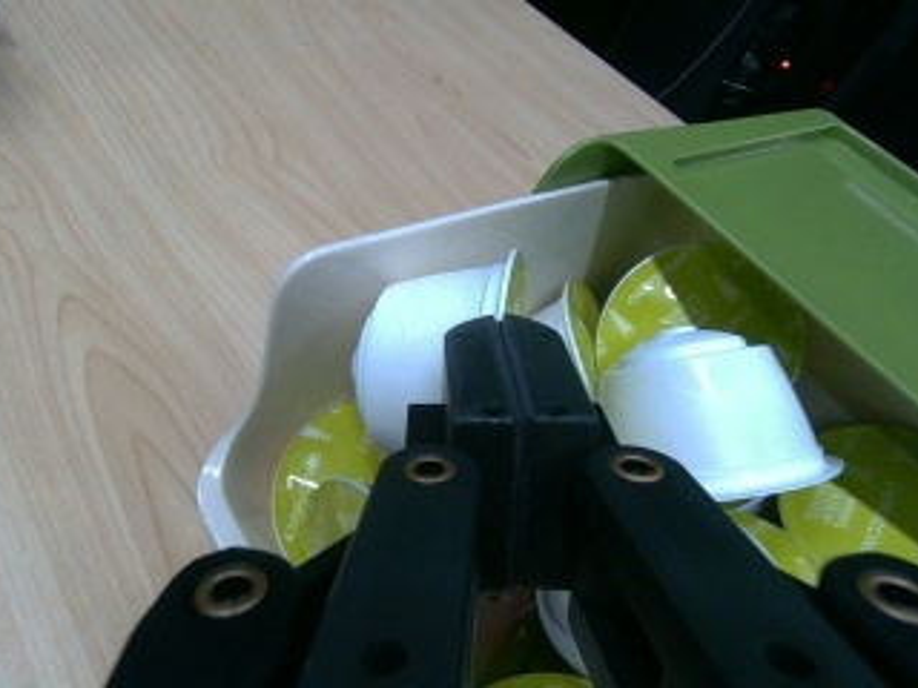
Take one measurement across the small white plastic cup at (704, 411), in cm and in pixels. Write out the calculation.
True span: about 3.8 cm
Edge pixels: (661, 337), (756, 497)
Span in the image = sqrt((756 - 661)^2 + (497 - 337)^2) = 186 px
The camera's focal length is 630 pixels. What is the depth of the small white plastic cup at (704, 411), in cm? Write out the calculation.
Distance from the camera = focal length * true span / span in the image = 630 * 3.8 / 186 = 12.9 cm
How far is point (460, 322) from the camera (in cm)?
13.2
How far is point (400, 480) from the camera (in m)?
0.07
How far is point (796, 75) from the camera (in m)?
1.68
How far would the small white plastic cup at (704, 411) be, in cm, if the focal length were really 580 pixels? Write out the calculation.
Distance from the camera = focal length * true span / span in the image = 580 * 3.8 / 186 = 11.8 cm
